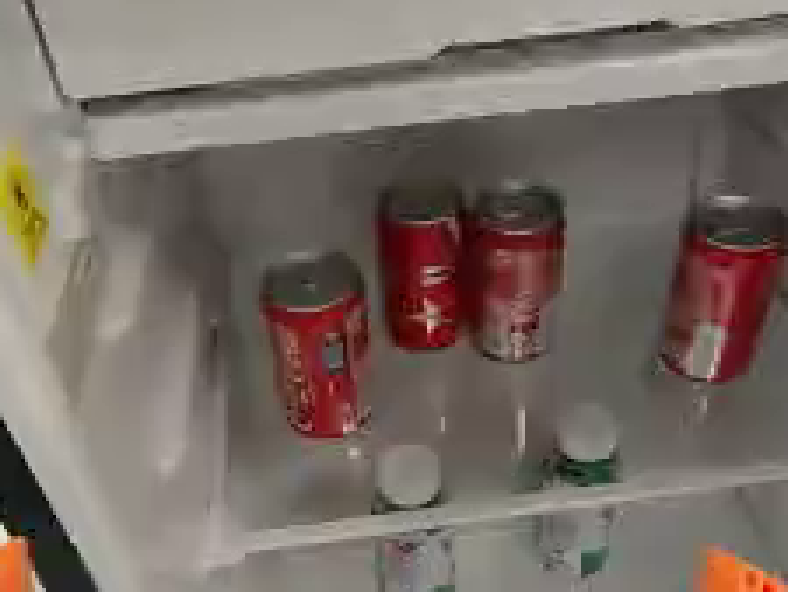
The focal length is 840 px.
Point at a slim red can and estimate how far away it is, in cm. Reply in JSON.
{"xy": [418, 222], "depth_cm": 48.8}
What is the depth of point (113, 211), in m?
0.362
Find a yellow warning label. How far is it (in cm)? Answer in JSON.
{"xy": [19, 208], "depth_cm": 25.5}
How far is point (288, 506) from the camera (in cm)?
53.2
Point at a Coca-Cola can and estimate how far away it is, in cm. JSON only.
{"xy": [520, 225], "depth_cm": 48.0}
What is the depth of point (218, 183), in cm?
61.6
